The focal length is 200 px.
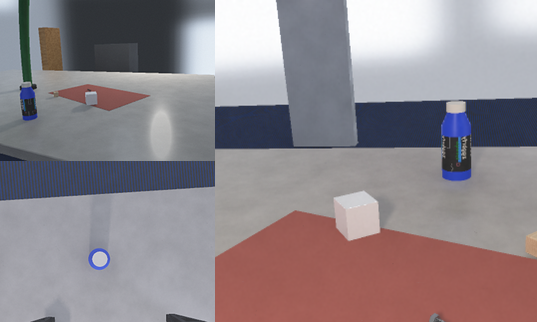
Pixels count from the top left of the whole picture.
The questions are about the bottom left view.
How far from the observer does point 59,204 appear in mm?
522

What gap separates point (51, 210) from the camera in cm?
51.9

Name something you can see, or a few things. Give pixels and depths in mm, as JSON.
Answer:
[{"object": "bottle", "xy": [99, 258], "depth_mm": 396}]

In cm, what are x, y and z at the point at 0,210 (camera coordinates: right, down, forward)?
(-26.5, -7.5, 50.9)

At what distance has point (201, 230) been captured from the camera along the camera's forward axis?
0.543m

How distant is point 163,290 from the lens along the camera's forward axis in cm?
52.2

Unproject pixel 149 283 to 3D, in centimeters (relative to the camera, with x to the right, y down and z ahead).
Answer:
(11.0, 11.1, 52.1)

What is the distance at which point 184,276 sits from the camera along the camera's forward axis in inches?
20.84

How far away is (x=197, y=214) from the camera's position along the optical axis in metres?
0.546

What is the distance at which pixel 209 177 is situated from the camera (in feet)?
4.310

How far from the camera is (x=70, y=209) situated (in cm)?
52.2
